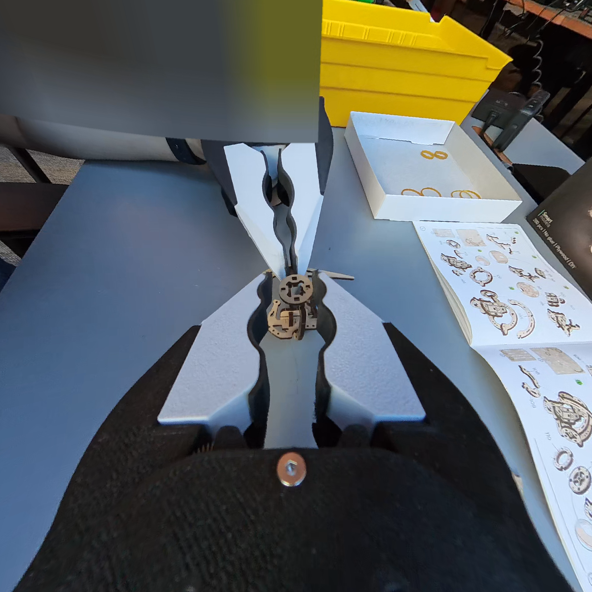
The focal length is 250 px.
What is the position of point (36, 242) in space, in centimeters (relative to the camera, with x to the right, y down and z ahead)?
(-22.9, -4.7, 21.9)

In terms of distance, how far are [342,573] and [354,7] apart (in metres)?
0.651

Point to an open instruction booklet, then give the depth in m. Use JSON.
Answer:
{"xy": [512, 304], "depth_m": 0.231}

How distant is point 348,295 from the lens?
4.39 inches

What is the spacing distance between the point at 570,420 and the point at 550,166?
0.441m

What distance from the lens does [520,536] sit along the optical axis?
4.5cm

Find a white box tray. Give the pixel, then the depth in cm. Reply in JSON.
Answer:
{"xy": [448, 208], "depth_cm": 28.3}

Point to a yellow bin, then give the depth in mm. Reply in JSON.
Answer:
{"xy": [400, 64], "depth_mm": 327}

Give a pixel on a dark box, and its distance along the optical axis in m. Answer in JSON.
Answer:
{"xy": [570, 224], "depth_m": 0.276}

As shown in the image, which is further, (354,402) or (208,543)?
(354,402)

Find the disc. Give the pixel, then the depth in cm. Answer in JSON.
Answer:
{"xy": [295, 289], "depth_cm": 16.0}

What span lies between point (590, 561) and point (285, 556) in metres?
0.236

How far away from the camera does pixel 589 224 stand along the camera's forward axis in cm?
25.8

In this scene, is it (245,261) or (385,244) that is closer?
(245,261)

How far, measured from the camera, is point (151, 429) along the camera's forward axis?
0.061m

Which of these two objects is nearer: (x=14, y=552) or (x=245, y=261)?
(x=14, y=552)

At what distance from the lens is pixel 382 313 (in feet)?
0.732

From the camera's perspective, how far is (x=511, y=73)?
7.782ft

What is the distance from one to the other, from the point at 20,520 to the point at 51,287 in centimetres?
15.2

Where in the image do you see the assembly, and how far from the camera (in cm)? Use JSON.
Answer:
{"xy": [288, 320], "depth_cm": 17.3}

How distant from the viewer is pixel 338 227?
27.5 cm

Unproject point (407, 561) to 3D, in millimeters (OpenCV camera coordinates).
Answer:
(18, 42, 39)

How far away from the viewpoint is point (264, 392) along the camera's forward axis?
76 mm
